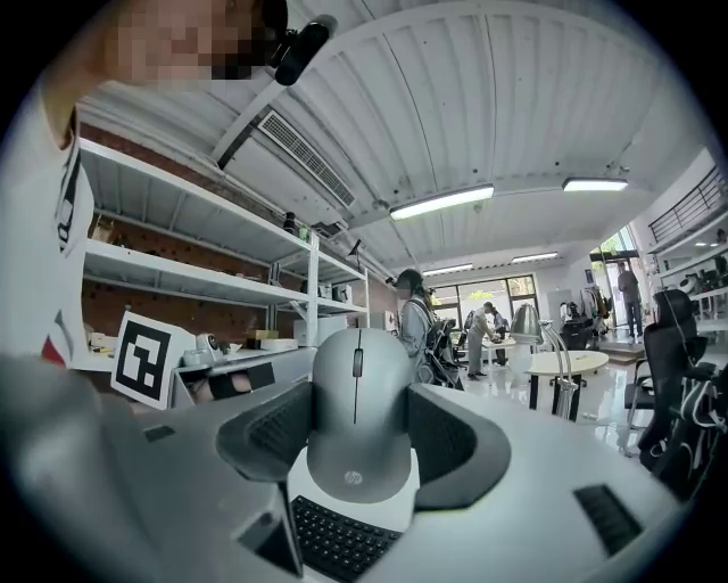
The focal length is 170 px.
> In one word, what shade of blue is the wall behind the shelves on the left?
Brown
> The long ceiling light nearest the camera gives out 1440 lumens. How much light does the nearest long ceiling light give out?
1440 lumens
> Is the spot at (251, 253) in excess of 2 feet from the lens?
yes
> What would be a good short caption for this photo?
Gripper holding a computer mouse in a busy workshop
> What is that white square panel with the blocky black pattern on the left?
It's a printed fiducial marker, the kind cameras use for tracking.
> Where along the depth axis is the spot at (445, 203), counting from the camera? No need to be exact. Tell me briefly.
The camera is 5 feet from the spot at (445, 203).
